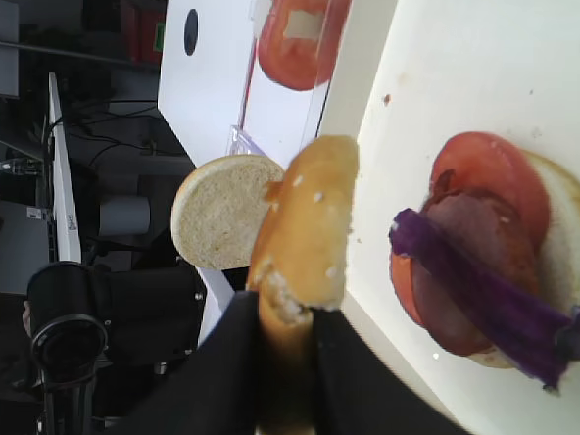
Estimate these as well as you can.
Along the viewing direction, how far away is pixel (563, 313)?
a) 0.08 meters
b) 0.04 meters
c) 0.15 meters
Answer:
c
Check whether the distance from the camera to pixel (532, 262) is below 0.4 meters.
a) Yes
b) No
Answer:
a
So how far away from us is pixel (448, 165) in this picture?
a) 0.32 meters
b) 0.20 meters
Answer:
b
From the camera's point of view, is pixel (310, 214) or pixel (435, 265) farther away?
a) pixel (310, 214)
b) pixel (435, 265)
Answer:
b
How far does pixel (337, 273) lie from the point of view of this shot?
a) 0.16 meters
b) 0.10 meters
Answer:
b
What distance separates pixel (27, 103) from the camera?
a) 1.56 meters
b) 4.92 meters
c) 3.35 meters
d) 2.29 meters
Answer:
d
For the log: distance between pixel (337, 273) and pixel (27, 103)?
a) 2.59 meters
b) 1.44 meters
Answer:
a
